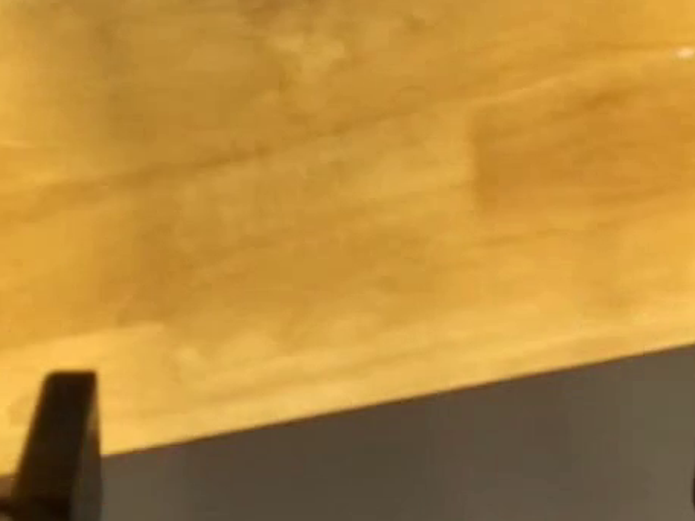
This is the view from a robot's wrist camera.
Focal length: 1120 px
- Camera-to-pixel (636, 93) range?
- 0.495 m
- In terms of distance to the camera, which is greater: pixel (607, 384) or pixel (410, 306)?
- Pixel (607, 384)
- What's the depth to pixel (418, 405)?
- 0.613 m
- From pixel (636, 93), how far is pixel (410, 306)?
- 0.135 m
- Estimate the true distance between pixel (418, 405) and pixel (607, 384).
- 0.101 m
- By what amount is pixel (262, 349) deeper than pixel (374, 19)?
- 0.073 m
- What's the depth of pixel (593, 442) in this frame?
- 0.596 m
